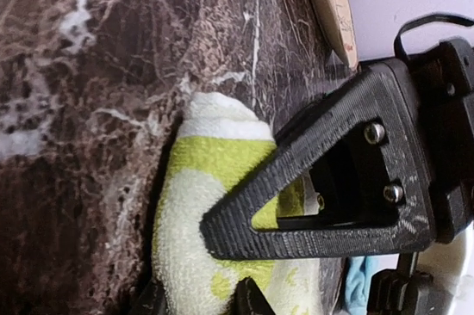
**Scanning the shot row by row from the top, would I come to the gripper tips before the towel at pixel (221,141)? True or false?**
False

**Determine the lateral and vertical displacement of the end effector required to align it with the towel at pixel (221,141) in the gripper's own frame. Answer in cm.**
0.7 right; 4.6 up

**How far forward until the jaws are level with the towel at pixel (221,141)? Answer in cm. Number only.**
2.5

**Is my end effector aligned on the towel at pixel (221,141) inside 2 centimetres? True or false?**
False

